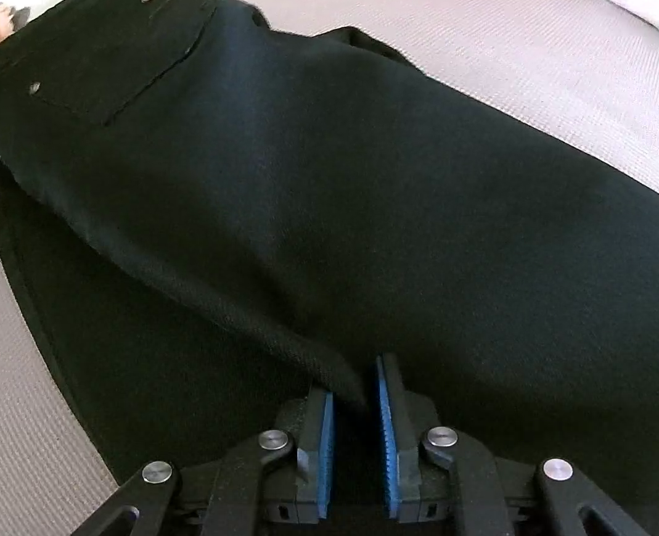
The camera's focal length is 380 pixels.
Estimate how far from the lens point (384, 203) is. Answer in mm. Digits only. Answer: 125
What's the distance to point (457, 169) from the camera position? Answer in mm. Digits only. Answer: 126
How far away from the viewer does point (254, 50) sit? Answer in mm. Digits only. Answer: 166
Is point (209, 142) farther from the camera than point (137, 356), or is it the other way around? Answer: point (209, 142)
